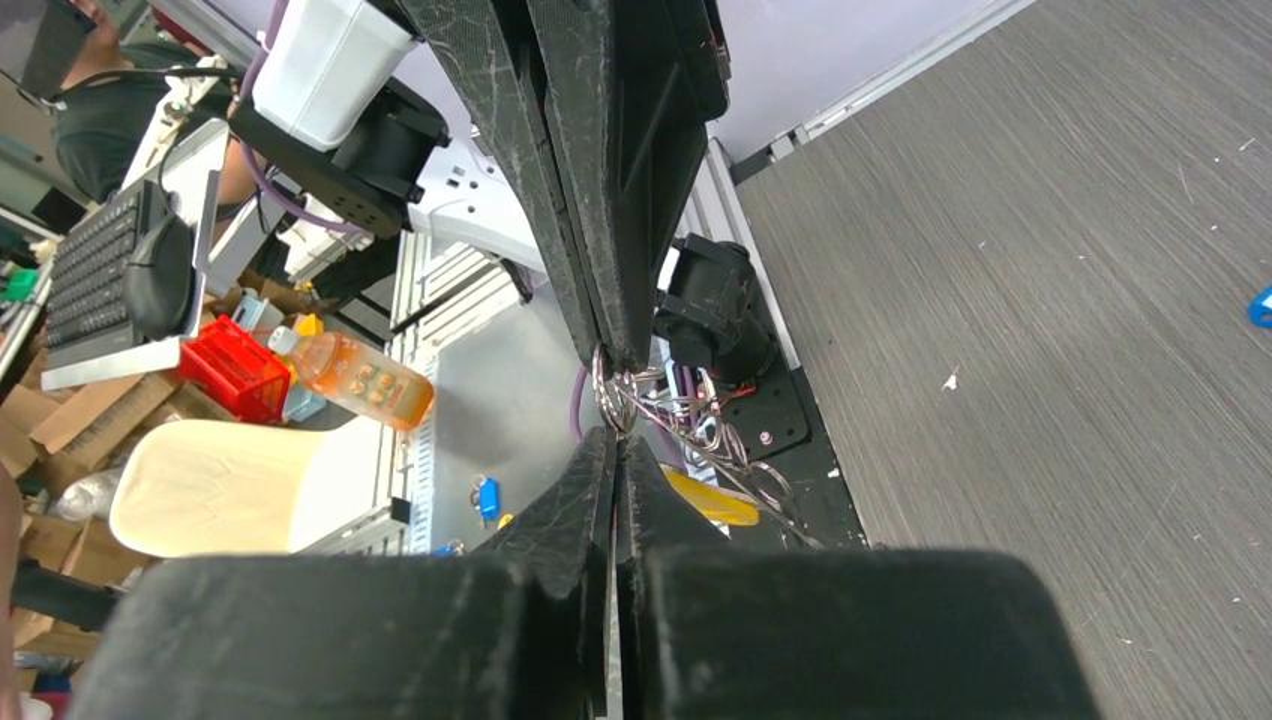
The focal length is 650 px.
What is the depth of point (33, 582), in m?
0.728
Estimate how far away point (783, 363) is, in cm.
56.7
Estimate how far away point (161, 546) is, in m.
1.468
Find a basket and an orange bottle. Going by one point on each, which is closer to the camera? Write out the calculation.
Basket: at (231, 366), depth ≈ 273.8 cm
Orange bottle: at (347, 371), depth ≈ 75.8 cm
Depths: 75.8 < 273.8
Closer to the camera: orange bottle
